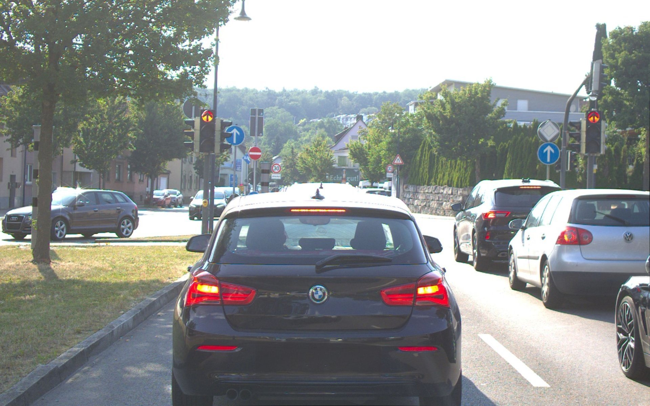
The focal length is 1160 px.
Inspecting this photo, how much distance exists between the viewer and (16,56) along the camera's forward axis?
56.1 ft

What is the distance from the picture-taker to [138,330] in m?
11.6

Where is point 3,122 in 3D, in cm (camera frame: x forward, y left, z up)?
(6629, 1827, 435)

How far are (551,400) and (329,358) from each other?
251 cm

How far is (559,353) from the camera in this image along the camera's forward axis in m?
10.6

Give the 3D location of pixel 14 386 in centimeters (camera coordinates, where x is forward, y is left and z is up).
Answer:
(794, 211, -128)

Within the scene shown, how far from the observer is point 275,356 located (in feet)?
20.4

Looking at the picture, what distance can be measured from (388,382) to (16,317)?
6246 mm

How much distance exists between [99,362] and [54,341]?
55 cm

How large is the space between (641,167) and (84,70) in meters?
53.3

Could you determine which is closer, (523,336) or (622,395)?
(622,395)

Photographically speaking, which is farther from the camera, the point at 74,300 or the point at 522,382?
the point at 74,300

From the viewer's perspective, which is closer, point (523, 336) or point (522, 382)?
point (522, 382)

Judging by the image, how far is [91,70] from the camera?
17.5 m

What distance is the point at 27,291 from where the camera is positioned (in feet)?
48.4

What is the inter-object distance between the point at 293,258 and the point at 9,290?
8.71 meters

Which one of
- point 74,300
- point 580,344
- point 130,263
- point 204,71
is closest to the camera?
point 580,344

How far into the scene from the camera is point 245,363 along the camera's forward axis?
6.45 meters

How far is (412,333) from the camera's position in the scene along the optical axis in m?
6.53

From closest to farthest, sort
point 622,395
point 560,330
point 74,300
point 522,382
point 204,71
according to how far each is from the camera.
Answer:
point 622,395
point 522,382
point 560,330
point 74,300
point 204,71

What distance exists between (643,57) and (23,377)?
49.7 m

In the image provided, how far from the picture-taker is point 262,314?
21.5ft

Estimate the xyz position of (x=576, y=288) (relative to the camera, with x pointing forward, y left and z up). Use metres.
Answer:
(13.61, -2.98, -1.05)
